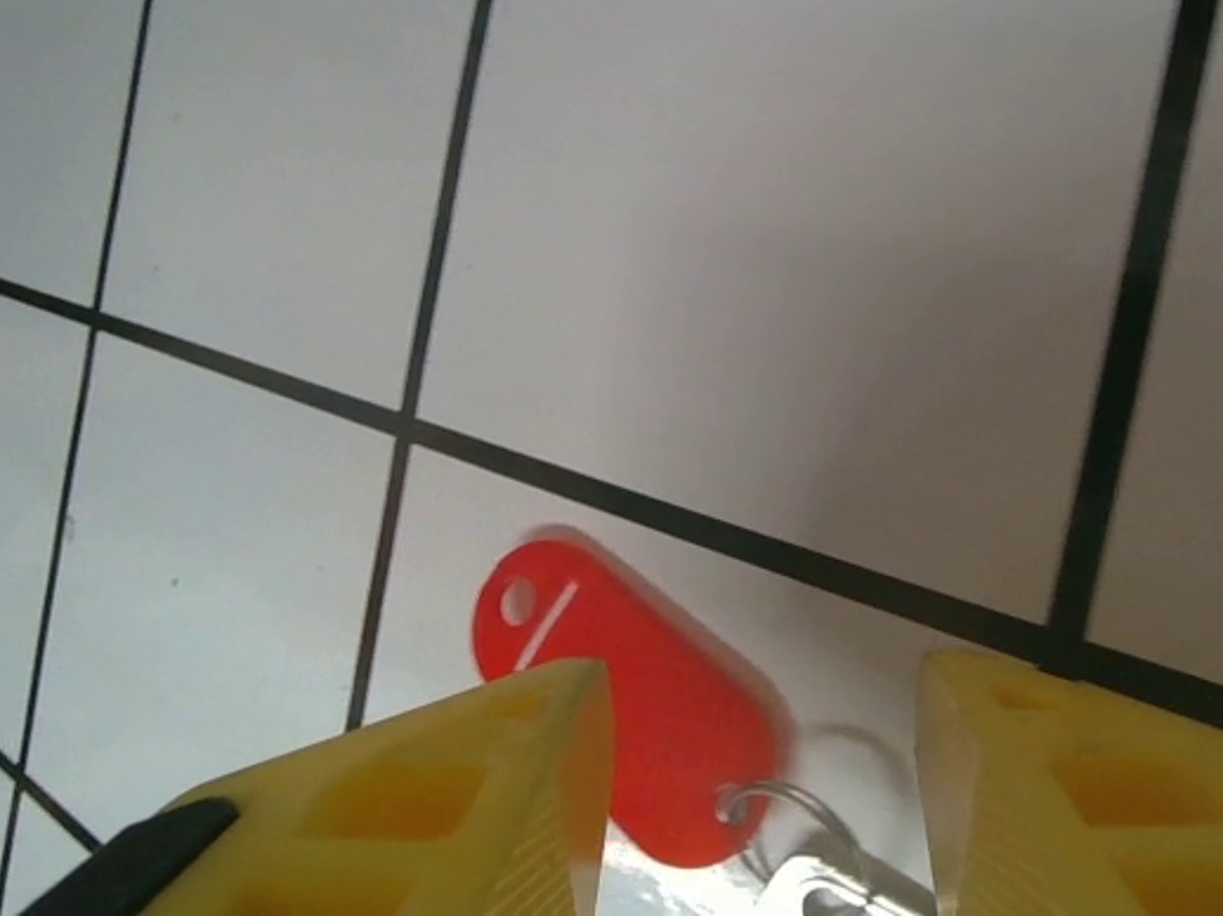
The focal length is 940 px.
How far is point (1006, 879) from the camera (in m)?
0.064
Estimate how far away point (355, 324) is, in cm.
15.1
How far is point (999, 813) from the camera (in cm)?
6.6
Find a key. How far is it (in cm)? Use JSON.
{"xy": [657, 709], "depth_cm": 11.6}
